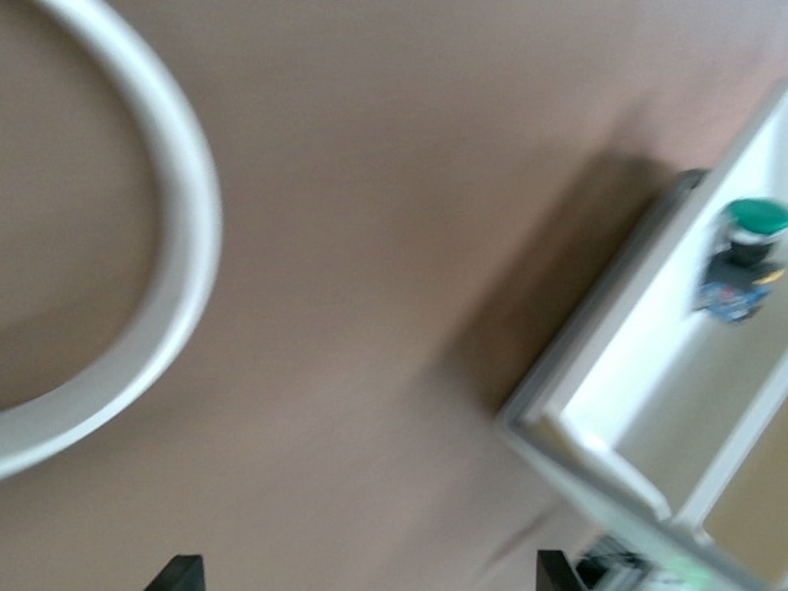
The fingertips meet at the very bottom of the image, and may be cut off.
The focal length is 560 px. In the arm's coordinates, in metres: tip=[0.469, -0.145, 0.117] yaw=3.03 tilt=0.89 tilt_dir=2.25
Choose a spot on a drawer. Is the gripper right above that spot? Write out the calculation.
Drawer: pixel (623, 390)
Where the gripper would land: (187, 364)
Offset right in the picture ≈ 0.273 m
Offset up in the picture ≈ -0.133 m
Picture right, in the arm's axes = (cos(yaw), sin(yaw)) = (cos(3.03), sin(3.03)) = (-0.994, 0.111)
Picture up, in the arm's axes = (-sin(yaw), cos(yaw)) = (-0.111, -0.994)
Move = offset right × picture right + offset up × picture up = 0.273 × (-0.994, 0.111) + (-0.133) × (-0.111, -0.994) = (-0.257, 0.163) m
Goal = tip + move = (0.469, -0.145) + (-0.257, 0.163) = (0.212, 0.018) m
Length of the move = √((-0.257)² + 0.163²) = 0.304 m
Lined up (within 0.02 m)? 0.304 ≥ 0.02, so no
